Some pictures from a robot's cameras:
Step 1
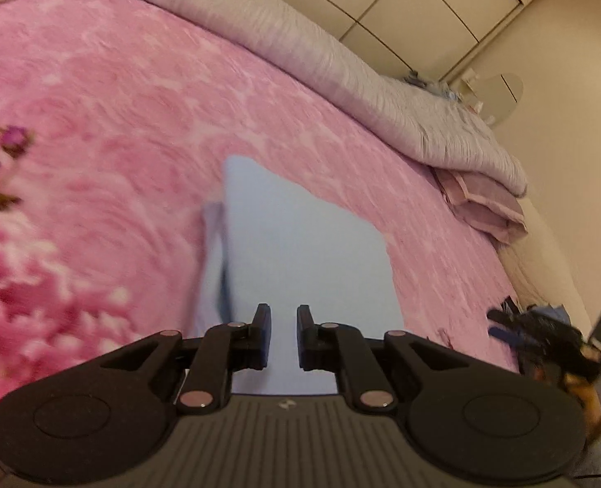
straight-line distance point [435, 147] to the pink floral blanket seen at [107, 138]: 95.7 cm
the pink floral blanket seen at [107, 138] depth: 25.7 cm
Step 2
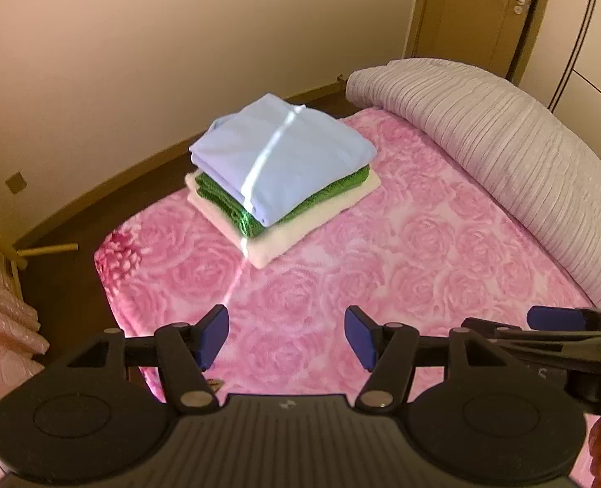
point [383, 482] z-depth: 3.8 cm
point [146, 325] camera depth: 43.7 cm
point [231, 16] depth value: 110.3 cm
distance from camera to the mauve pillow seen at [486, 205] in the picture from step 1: 99.2 cm
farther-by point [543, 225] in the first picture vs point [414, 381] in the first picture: 104.9 cm
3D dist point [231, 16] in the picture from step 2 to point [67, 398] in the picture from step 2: 153.4 cm
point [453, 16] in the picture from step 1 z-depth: 159.8 cm
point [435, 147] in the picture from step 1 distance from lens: 92.5 cm
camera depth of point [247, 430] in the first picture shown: 5.2 cm
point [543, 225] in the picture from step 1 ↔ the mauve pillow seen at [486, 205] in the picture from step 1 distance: 48.0 cm
